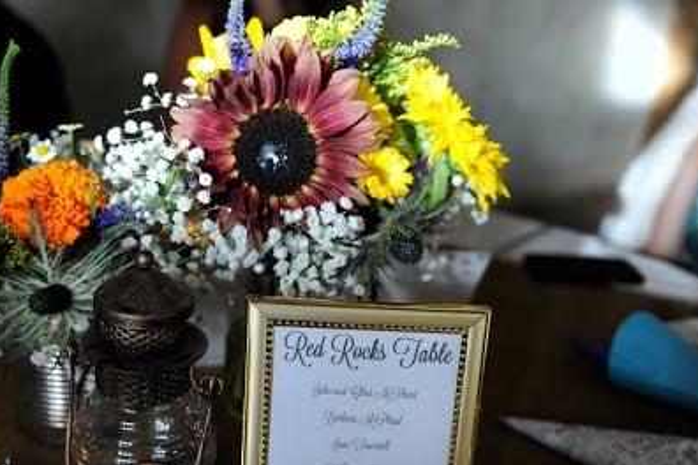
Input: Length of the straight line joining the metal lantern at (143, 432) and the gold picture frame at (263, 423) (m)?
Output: 0.075 m
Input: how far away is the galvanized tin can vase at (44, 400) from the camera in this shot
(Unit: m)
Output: 0.968 m
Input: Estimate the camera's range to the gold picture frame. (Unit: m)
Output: 0.813 m
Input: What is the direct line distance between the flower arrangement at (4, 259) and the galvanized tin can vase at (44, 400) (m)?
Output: 0.116 m
